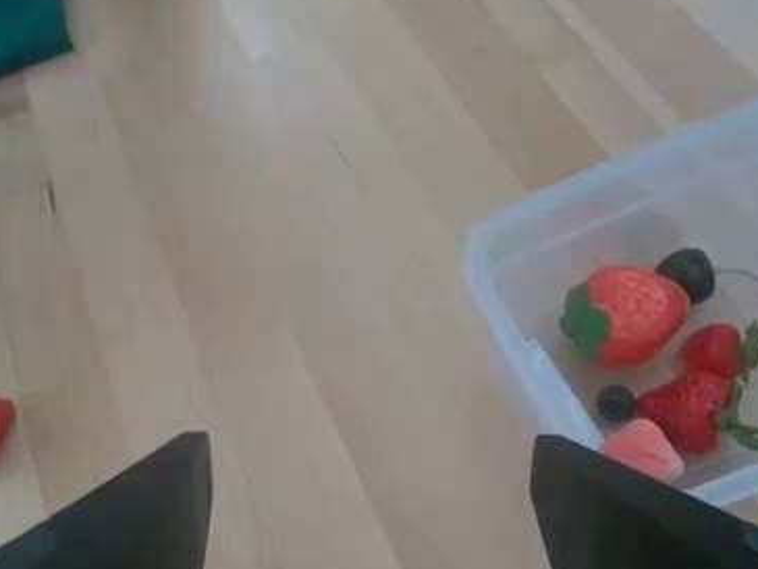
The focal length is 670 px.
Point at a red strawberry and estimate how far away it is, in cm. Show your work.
Pixel: (628, 308)
Edge pixels: (581, 353), (659, 275)
Size in pixels = √((659 − 581)² + (353 − 275)²) = 110 px
Real size ≈ 4.5 cm
Distance = focal length × real size ÷ size in pixels = 670 × 4.5 ÷ 110 = 27.4 cm
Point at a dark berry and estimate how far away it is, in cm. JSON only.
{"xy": [615, 403], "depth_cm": 29.3}
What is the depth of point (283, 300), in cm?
34.9
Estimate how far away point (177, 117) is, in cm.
42.0
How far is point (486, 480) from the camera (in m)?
0.294
